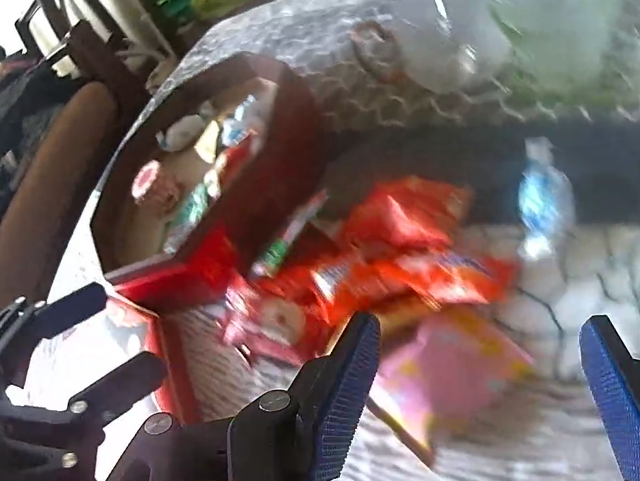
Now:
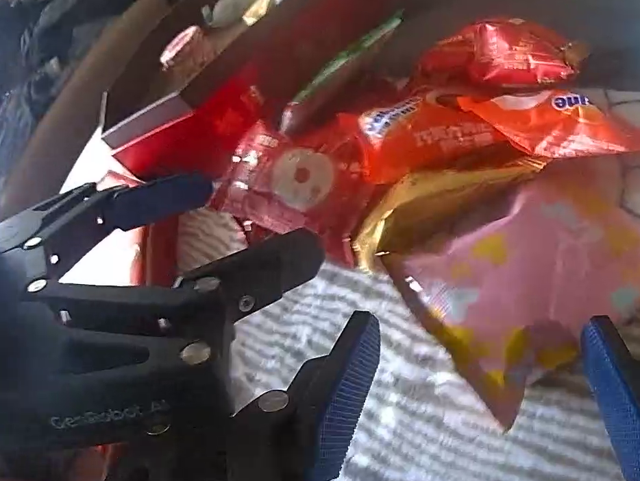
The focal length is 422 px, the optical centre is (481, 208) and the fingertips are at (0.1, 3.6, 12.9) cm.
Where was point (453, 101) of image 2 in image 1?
[374, 262]
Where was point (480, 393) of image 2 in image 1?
[413, 451]
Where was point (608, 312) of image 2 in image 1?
[485, 395]
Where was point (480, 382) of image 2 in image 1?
[412, 444]
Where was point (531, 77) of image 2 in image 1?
[424, 243]
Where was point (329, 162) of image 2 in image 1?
[298, 310]
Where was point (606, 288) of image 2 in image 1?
[484, 381]
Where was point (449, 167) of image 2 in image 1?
[377, 309]
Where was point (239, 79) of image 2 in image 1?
[215, 235]
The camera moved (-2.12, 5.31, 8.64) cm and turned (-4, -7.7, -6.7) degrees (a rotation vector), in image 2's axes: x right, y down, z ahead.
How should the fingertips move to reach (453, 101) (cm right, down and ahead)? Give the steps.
In image 1: (374, 262)
Lens distortion: small
Corrected for the turn = (374, 262) rotated by (4, 7.7, 6.7) degrees = (429, 222)
Disparity in y = 222 - 101 = 121 px
Pixels from centre = 222 - 208 = 14 px
Depth = (focal length * move down - pixels from centre * move ahead) / disparity = (422 * 5.31 - 14 * 8.64) / 121 = (2240.82 - 120.96) / 121 = 2119.86 / 121 = 17.5 cm
Right of the camera = (x - centre x) * depth / focal length = (453 - 481) * 17.5 / 422 = -1.2 cm
Down from the camera = (y - centre y) * depth / focal length = (101 - 208) * 17.5 / 422 = -4.4 cm
Offset = (right, down, depth) - fingertips = (-1.2, -4.4, 17.5) - (0.1, 3.6, 12.9) = (-1.3, -8.0, 4.6) cm
Between the fingers? no
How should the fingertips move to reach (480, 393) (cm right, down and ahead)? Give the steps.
In image 1: (413, 451)
Lens distortion: too large to triangulate
Estimated depth: about 11.6 cm
Right of the camera: about 0.0 cm
Down from the camera: about 5.4 cm
Offset = (right, down, depth) - fingertips = (0.0, 5.4, 11.6) - (0.1, 3.6, 12.9) = (-0.1, 1.8, -1.3) cm
Between the fingers? maybe
